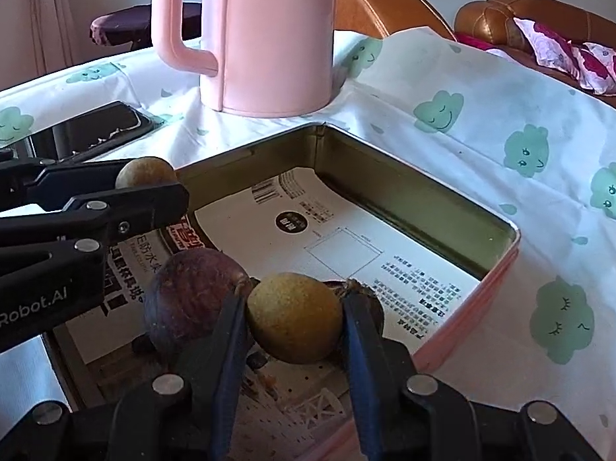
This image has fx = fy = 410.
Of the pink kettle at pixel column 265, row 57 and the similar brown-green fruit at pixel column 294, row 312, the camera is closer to the similar brown-green fruit.
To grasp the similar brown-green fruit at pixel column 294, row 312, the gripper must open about 0.025 m.
